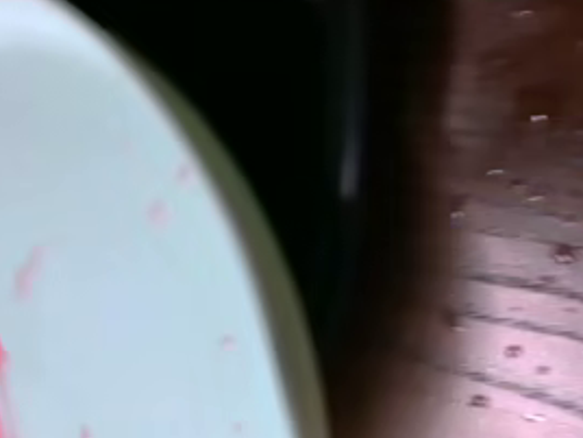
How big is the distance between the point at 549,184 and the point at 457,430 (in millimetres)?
56

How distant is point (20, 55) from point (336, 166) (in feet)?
0.259

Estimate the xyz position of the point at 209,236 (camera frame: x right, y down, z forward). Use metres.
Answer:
(-0.017, 0.004, 0.154)

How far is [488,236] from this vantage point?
0.131 metres

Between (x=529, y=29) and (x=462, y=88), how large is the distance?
15 millimetres

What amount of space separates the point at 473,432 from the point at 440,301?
0.029m

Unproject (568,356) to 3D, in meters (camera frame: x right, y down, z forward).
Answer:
(0.053, 0.026, 0.129)

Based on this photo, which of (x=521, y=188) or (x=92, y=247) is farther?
(x=92, y=247)

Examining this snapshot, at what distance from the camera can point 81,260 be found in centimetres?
17.5

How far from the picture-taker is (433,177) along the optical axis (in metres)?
0.133

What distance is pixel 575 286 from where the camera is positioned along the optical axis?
0.411 ft

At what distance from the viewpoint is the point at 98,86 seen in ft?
0.520

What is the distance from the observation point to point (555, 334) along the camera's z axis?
0.129 metres

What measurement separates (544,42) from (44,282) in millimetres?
132

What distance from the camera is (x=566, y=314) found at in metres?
0.127

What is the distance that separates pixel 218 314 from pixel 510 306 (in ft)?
0.208

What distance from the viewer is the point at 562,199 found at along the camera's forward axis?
0.402 feet

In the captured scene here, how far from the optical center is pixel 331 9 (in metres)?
0.132

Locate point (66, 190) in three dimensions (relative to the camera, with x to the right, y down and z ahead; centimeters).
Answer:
(-5.2, -0.6, 17.2)

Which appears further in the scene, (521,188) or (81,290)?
(81,290)
